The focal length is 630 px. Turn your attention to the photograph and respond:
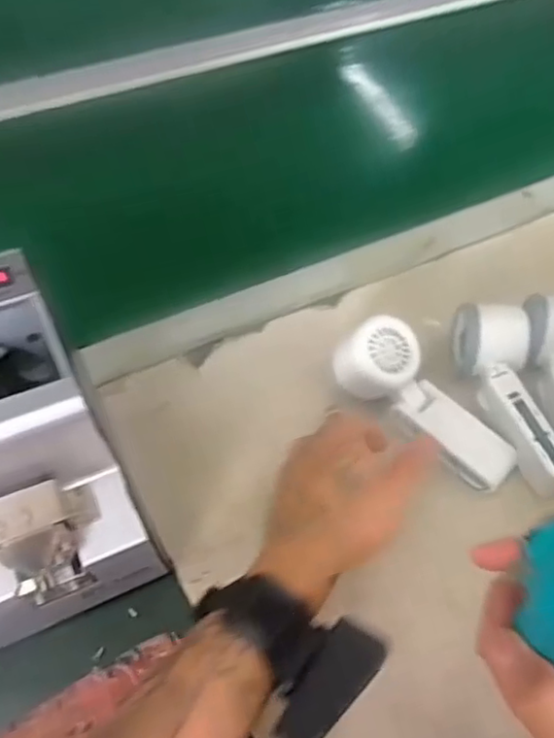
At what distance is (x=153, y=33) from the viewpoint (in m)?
1.57

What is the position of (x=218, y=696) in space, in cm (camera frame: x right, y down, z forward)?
(-2.8, 15.8, 28.6)

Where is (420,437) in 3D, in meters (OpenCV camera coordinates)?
(0.110, 0.056, 0.465)

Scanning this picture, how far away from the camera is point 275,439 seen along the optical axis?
0.49 meters

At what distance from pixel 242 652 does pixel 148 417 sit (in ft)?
0.77

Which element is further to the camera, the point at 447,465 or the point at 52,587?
the point at 447,465

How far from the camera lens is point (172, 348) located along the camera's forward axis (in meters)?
0.54

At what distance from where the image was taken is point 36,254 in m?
0.92

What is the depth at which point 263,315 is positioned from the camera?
553 millimetres

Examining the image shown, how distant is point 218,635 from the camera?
0.980 ft

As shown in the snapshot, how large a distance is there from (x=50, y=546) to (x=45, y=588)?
28mm

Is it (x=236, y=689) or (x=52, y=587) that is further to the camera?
(x=52, y=587)

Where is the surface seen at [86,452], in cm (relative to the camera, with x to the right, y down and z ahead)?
(-11.7, 5.8, 41.5)

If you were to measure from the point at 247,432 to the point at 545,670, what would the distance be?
0.31 metres

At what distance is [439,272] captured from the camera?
574mm

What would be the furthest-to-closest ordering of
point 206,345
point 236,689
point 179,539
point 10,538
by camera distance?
point 206,345
point 179,539
point 10,538
point 236,689

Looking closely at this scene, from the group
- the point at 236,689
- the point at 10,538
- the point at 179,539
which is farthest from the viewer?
the point at 179,539

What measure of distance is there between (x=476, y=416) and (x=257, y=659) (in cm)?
25.4

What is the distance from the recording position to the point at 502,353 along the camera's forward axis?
1.599 ft

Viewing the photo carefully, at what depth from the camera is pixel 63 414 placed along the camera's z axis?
40.9 centimetres

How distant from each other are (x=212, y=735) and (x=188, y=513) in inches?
7.69

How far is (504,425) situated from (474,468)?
40 millimetres
